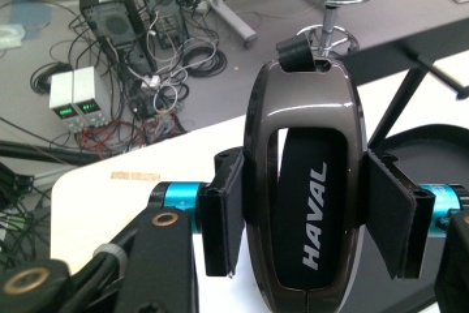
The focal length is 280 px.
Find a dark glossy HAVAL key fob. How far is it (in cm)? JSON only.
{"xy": [302, 181], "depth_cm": 8.3}
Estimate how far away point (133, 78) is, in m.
1.314
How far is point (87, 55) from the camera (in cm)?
147.1
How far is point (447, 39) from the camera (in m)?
0.162
